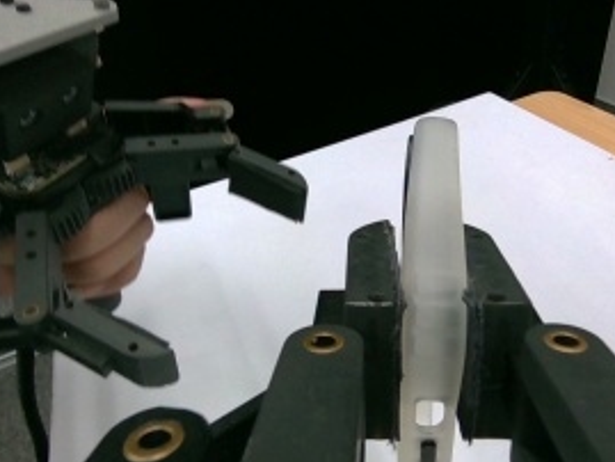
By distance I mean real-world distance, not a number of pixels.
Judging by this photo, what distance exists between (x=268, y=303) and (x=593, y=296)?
0.231 m

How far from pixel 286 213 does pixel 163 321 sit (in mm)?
189

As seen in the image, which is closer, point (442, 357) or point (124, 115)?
point (442, 357)

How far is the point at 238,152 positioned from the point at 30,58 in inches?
3.33

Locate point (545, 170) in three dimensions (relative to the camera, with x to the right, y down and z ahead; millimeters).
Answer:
(224, -57, 442)

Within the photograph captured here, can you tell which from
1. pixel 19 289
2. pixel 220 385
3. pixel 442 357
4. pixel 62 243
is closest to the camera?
pixel 442 357

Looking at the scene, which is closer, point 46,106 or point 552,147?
point 46,106

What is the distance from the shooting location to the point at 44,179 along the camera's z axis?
7.96 inches

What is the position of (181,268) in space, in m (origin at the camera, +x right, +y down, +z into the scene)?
(-0.103, 0.032, 0.434)

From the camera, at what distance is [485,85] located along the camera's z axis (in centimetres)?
143.8

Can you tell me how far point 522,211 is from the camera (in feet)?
1.316

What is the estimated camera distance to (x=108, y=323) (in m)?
0.170

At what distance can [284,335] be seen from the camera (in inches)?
13.73

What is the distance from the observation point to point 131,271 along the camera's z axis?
0.262m

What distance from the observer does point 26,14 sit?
7.48 inches

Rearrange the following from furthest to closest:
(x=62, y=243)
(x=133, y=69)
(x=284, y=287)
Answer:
(x=133, y=69), (x=284, y=287), (x=62, y=243)

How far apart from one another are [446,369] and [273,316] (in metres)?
0.294

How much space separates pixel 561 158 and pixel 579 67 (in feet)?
3.790

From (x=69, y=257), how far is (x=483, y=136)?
423 millimetres

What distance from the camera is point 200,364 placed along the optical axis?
0.345 meters

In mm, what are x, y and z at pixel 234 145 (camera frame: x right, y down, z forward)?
(-33, -40, 239)

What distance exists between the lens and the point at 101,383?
0.351 metres

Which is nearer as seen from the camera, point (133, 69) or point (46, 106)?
point (46, 106)
